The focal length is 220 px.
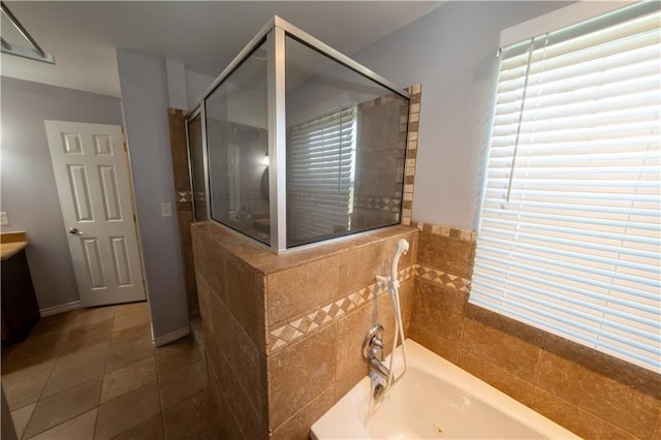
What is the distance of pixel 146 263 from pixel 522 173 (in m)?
2.43

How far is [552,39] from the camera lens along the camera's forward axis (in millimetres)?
808

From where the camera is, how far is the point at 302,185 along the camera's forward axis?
1124mm

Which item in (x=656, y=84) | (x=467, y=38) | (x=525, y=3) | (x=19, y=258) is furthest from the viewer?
(x=19, y=258)

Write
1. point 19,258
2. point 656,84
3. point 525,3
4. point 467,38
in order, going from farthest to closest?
point 19,258
point 467,38
point 525,3
point 656,84

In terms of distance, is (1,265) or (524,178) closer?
(524,178)

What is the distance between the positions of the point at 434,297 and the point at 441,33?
1.35 metres

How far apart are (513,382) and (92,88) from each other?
3.78 meters

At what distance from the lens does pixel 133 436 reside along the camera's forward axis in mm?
1204

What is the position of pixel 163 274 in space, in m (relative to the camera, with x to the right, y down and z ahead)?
(-1.36, 0.44, 1.82)

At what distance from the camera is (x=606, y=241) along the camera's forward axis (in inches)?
29.3

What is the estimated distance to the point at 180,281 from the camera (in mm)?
1903

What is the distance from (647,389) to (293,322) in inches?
46.3

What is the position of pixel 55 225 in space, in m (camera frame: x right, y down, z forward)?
(-2.65, 0.05, 2.14)

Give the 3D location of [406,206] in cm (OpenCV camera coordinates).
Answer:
(45, -8, 131)

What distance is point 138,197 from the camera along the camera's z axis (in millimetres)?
1665

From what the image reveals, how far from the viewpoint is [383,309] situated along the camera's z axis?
1.08 meters

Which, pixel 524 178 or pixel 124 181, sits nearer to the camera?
pixel 524 178

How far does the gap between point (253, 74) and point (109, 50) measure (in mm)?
1484

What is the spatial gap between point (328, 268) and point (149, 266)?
5.68 feet

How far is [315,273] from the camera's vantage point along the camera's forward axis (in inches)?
30.1

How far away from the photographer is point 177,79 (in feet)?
5.59

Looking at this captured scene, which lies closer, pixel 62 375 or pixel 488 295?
pixel 488 295
